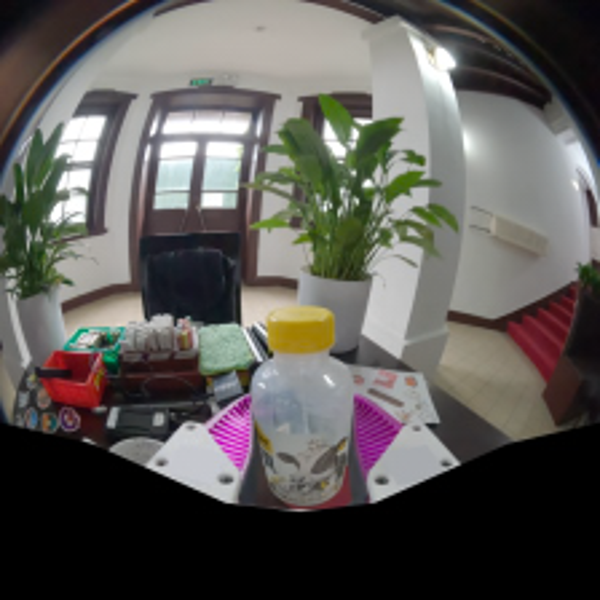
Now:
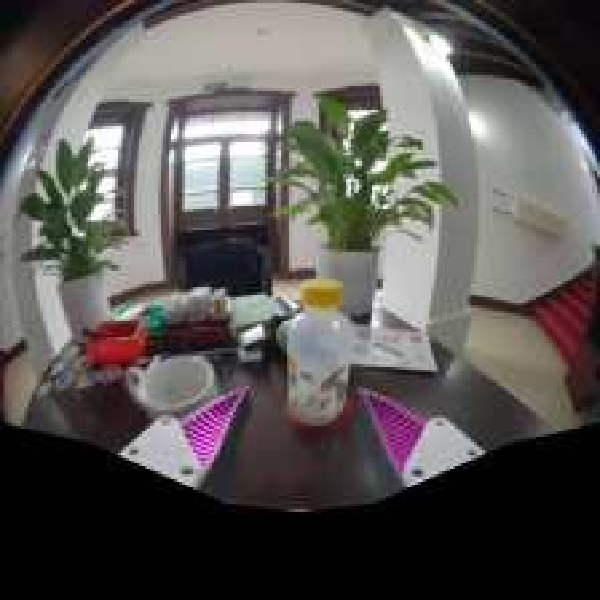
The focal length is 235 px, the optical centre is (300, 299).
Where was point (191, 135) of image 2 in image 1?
[170, 131]
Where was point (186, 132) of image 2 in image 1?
[165, 127]
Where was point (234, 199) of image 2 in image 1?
[205, 201]
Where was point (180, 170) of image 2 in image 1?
[155, 167]
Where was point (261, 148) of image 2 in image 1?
[237, 150]
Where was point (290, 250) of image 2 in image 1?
[258, 255]
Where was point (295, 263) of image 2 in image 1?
[264, 270]
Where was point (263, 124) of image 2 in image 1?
[243, 125]
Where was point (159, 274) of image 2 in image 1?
[125, 275]
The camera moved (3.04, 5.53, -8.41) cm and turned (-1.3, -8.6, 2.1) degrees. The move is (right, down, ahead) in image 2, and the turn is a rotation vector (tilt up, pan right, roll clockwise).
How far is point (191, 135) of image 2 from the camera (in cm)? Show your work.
Same point in image 1: (170, 131)
Lens distortion: too large to triangulate
Depth: about 258.2 cm
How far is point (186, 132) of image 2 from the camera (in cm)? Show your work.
Same point in image 1: (165, 127)
Lens distortion: too large to triangulate
Depth: about 253.3 cm
